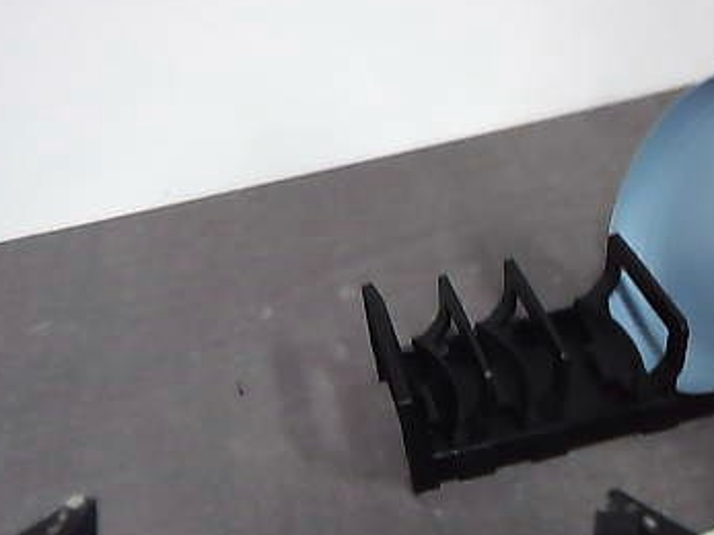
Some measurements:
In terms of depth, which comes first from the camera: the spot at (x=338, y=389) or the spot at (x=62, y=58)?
The spot at (x=338, y=389)

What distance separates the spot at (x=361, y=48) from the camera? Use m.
0.846 meters

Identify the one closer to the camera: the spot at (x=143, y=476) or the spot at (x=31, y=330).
The spot at (x=143, y=476)

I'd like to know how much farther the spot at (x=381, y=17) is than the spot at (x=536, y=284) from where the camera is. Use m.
0.123 meters

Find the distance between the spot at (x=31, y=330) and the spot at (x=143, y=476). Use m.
0.215 meters

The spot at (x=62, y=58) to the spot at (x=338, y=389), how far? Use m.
0.386 meters

